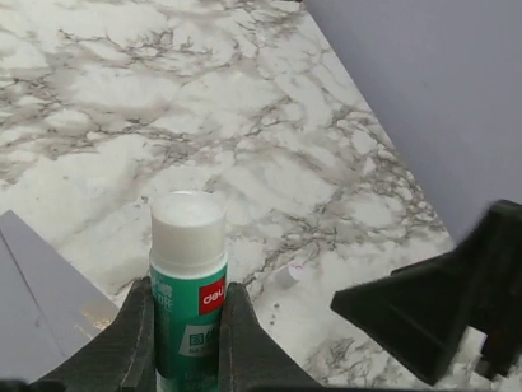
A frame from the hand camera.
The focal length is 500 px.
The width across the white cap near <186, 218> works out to 17 mm.
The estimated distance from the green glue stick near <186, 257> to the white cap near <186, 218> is 9 mm.
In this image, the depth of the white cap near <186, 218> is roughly 114 mm.
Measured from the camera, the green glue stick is 116 mm away.
